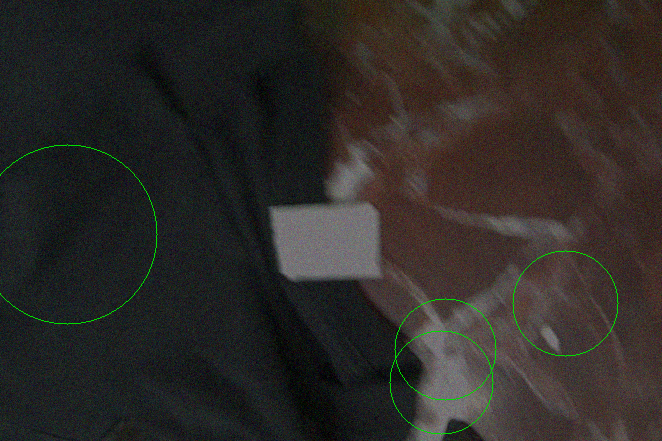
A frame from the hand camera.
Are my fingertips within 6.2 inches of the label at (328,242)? Yep.
